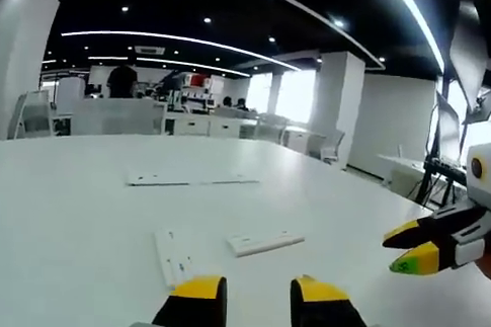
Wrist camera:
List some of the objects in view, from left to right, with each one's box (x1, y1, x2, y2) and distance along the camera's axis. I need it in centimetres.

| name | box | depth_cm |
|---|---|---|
| white office chair | [71, 98, 166, 135] | 83.9 |
| white cabinet | [173, 115, 210, 137] | 225.6 |
| white cabinet | [209, 116, 243, 139] | 247.7 |
| white office chair | [254, 113, 289, 145] | 279.7 |
| white cabinet | [287, 131, 310, 154] | 322.3 |
| white office chair | [320, 130, 345, 164] | 356.9 |

